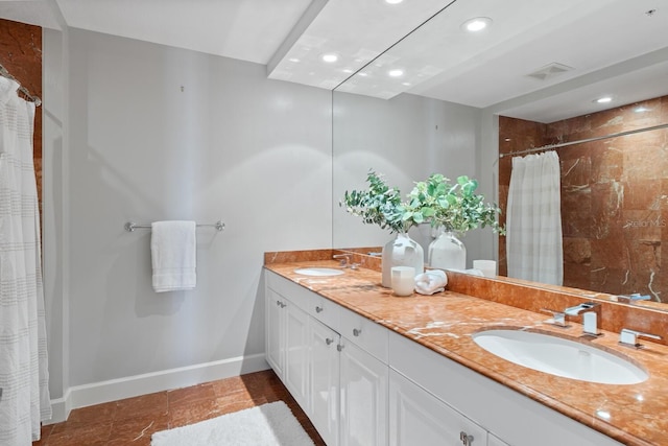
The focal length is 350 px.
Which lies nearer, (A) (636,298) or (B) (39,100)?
(A) (636,298)

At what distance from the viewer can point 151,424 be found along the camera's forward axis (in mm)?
2066

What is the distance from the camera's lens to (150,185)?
95.5 inches

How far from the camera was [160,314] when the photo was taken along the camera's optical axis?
8.09 feet

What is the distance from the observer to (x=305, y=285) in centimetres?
196

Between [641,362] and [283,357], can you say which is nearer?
[641,362]

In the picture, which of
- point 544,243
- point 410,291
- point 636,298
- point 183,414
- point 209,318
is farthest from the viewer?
point 209,318

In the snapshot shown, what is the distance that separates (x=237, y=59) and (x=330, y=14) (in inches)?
42.3

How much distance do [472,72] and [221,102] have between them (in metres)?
1.75

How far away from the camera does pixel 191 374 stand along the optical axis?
8.29 ft

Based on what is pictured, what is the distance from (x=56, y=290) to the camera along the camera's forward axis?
211 centimetres

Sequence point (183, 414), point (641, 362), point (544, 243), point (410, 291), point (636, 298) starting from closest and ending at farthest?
point (641, 362), point (636, 298), point (544, 243), point (410, 291), point (183, 414)

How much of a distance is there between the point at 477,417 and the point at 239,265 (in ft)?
6.96

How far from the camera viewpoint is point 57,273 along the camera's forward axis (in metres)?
2.11

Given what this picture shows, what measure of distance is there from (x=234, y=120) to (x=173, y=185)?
2.15 feet

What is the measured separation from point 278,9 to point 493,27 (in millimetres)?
1173

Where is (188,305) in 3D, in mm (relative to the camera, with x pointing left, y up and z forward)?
(1047, -593, 2539)

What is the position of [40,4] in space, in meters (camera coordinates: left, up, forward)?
(1.55, 1.15, 1.86)

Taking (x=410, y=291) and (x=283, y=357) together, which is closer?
(x=410, y=291)

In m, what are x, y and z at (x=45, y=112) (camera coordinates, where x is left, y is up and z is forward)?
(1.69, 0.65, 2.06)

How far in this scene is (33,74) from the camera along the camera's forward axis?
6.75ft

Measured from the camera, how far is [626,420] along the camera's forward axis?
65cm

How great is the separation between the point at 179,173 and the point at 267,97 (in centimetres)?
90
